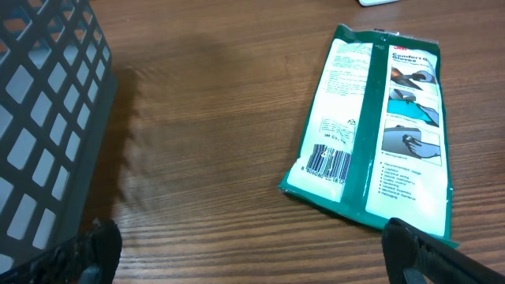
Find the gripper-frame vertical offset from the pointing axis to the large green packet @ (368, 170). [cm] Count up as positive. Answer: -5.0
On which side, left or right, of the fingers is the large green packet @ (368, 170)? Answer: right
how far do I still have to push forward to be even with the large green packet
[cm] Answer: 12.3
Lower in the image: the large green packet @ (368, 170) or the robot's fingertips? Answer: the robot's fingertips
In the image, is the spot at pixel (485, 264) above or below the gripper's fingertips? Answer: below
